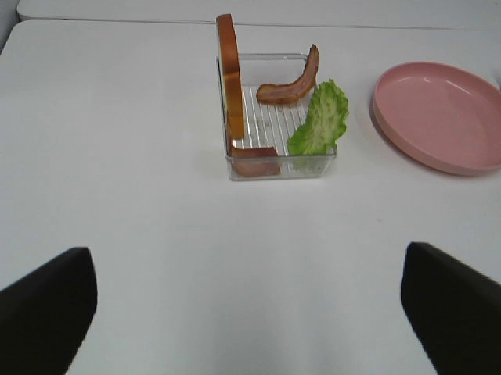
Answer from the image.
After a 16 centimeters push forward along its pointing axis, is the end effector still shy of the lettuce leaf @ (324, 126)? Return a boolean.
True
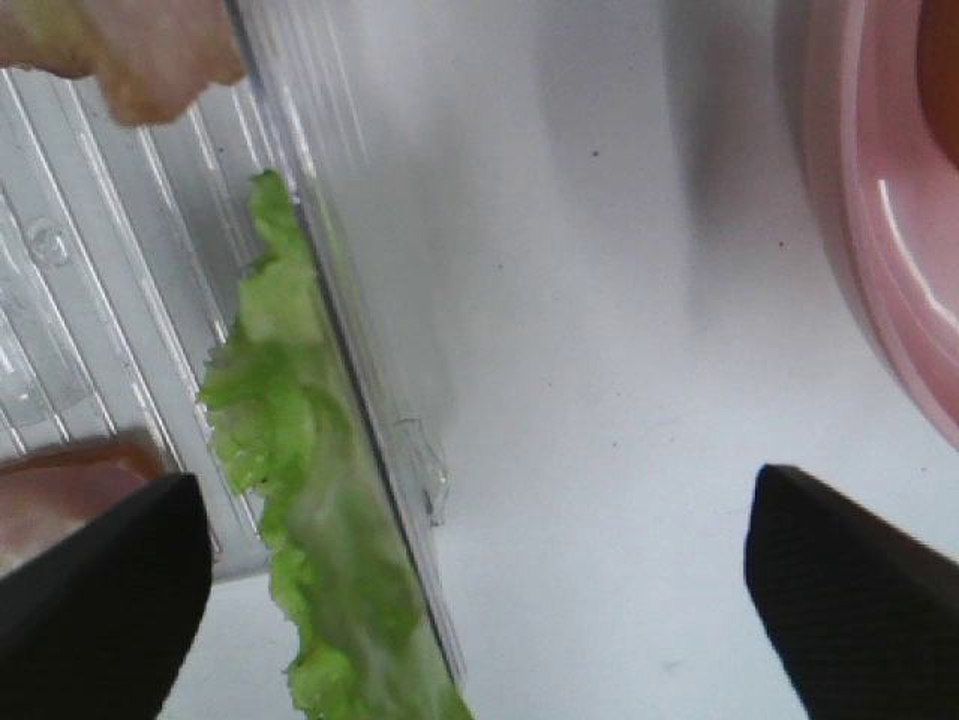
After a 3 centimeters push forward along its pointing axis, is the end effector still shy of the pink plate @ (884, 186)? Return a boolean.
True
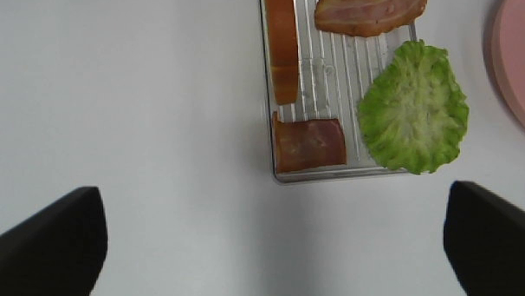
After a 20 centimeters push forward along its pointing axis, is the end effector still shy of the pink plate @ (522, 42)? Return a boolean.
True
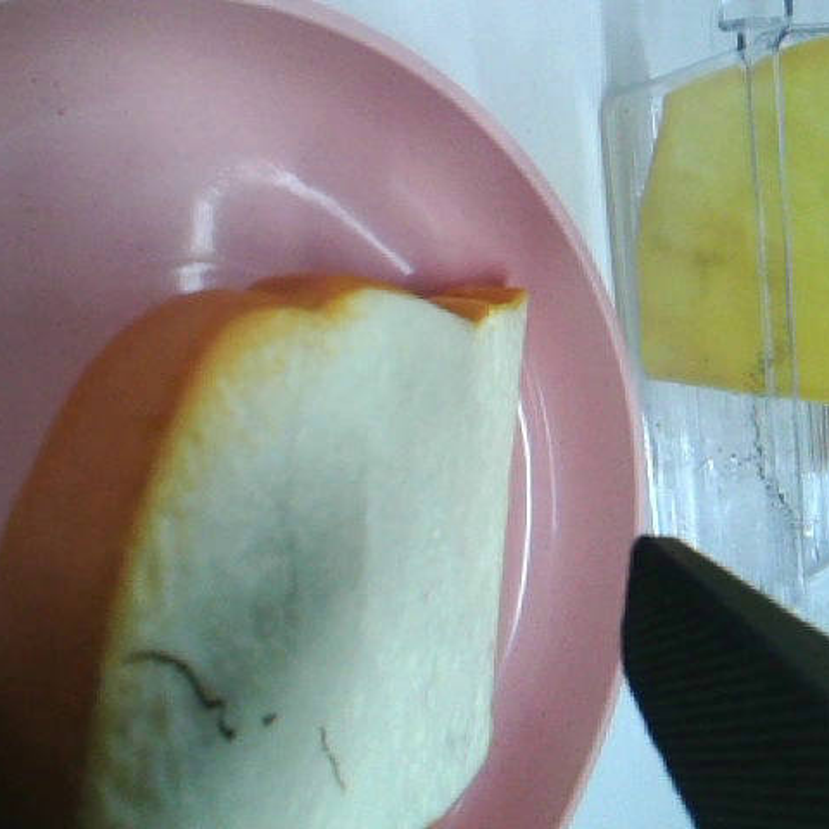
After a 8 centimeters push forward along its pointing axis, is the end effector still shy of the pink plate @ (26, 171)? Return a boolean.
False
